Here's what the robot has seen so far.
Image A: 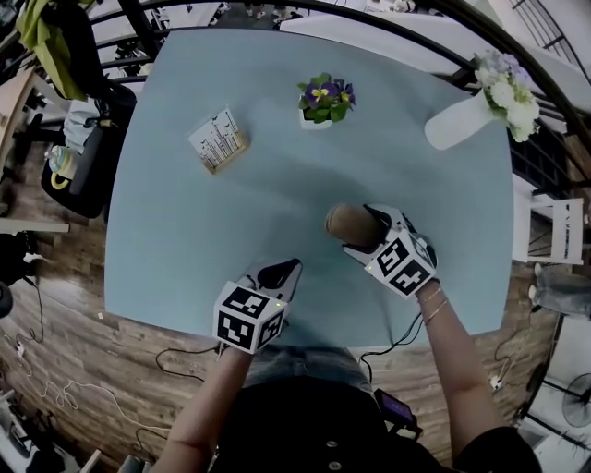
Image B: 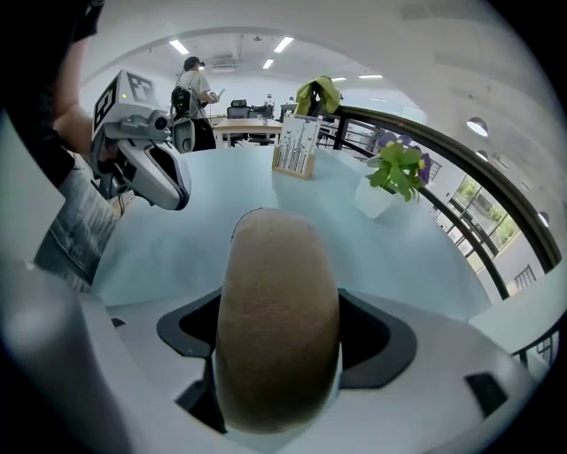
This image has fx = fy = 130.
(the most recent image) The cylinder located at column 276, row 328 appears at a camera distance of 2.0 inches.
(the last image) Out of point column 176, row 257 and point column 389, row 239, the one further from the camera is point column 389, row 239.
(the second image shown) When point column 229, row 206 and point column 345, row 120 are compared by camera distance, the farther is point column 345, row 120.
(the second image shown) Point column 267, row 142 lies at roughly 57.9 inches from the camera.
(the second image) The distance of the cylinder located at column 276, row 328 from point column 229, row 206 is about 8.1 inches.
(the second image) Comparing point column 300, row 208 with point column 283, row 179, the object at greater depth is point column 283, row 179.
